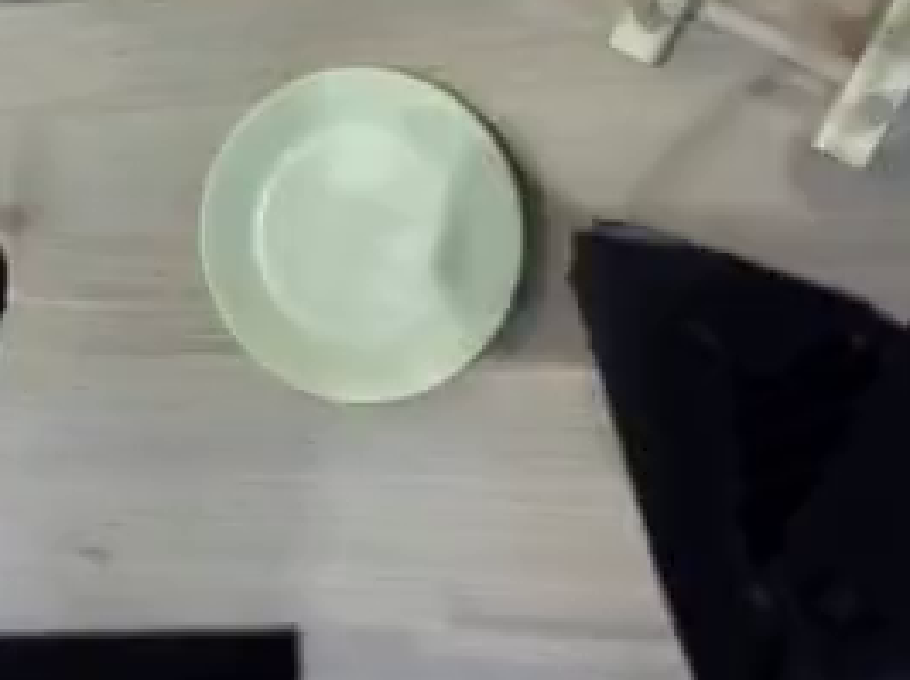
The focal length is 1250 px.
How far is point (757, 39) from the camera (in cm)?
38.5
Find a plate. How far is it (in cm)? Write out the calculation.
Location: (357, 189)
Endpoints: (362, 70), (362, 401)
Size in the image = 401 − 70 = 331 px
Physical size ≈ 11.3 cm
Distance = focal length × physical size ÷ size in the image = 1250 × 11.3 ÷ 331 = 42.7 cm
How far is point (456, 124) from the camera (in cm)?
41.7
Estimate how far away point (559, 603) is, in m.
0.41
